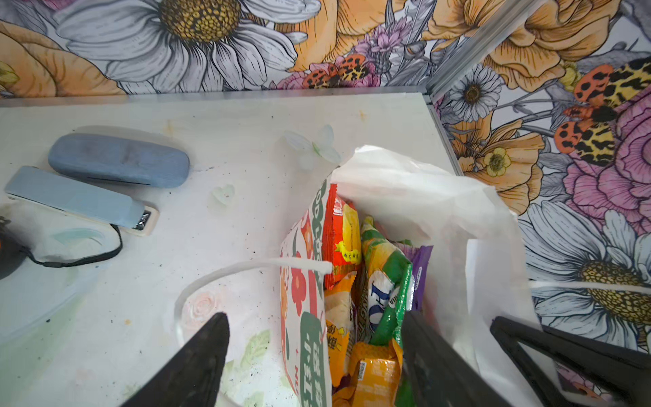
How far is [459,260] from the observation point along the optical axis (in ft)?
0.663

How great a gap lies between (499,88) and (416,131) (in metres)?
0.191

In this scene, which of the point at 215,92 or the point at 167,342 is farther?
the point at 215,92

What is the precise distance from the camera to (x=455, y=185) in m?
0.183

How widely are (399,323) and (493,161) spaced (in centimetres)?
54.9

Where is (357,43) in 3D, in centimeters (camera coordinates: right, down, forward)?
(7.8, -27.3, 43.7)

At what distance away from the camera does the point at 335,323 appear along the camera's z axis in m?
0.185

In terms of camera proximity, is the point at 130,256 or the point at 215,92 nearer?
the point at 130,256

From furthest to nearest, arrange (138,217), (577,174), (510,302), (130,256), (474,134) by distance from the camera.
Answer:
(474,134) → (577,174) → (130,256) → (138,217) → (510,302)

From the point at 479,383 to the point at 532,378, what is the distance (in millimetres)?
147

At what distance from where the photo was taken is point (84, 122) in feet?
1.132

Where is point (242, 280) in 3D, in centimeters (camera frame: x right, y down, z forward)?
(-11.3, 11.8, 34.4)

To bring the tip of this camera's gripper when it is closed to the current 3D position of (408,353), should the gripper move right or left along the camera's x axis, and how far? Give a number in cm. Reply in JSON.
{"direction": "right", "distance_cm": 3.8}

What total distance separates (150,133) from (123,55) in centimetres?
10.4

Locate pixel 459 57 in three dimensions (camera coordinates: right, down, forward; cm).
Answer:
(34.2, -31.1, 55.0)

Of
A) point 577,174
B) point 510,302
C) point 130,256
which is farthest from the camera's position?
point 577,174

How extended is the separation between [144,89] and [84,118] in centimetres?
9.6

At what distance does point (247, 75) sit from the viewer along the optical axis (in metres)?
0.431

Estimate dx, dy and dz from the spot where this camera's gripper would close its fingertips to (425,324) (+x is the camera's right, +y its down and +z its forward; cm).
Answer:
(4.2, -0.5, -0.7)

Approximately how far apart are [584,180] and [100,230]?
79.2 cm

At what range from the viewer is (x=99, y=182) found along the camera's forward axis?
324 millimetres

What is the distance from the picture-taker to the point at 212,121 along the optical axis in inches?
15.97

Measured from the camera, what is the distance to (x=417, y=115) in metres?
0.568

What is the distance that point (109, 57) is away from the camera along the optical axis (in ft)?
1.081

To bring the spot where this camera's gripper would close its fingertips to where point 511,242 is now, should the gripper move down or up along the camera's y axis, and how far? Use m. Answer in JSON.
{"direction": "up", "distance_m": 0.019}

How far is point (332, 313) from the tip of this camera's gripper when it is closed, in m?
0.106
